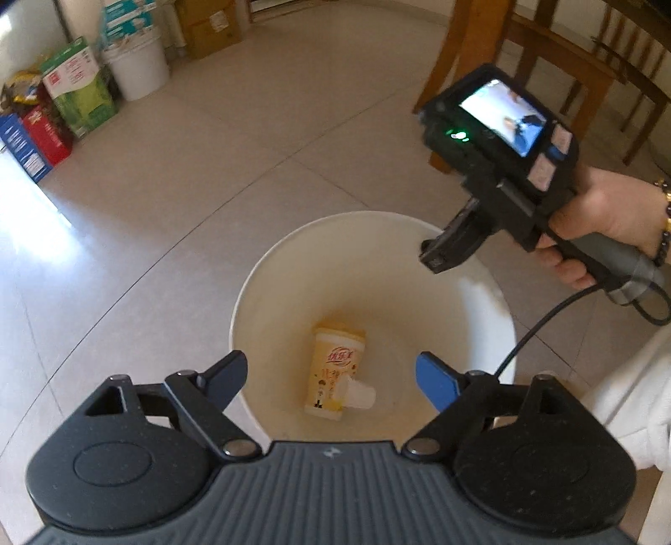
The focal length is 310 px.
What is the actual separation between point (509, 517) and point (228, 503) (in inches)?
1.96

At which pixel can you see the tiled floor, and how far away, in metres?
(176, 176), 0.696 metres

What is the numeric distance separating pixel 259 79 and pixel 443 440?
4.214 feet

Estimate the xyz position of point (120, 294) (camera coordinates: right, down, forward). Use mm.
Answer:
(-441, 19, 530)

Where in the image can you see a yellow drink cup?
(334, 369)

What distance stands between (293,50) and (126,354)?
1.435 metres

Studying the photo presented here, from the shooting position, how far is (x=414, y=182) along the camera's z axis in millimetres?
759

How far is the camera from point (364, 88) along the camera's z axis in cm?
99.0

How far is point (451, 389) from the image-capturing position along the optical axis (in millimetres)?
100

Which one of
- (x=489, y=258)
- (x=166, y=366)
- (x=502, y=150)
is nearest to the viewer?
(x=502, y=150)

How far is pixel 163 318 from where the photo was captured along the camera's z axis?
0.518 m

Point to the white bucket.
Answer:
(269, 294)

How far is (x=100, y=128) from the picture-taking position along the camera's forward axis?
81.3cm

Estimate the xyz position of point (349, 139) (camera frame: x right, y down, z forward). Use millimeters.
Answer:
(39, -413, 824)

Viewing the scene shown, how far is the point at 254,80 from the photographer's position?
0.982 m

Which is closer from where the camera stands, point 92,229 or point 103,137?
point 92,229

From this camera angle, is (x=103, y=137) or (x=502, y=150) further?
(x=103, y=137)

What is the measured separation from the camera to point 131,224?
2.008ft

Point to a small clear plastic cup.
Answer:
(359,396)

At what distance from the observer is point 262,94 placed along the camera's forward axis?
0.921 m

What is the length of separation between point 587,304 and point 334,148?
2.486 ft
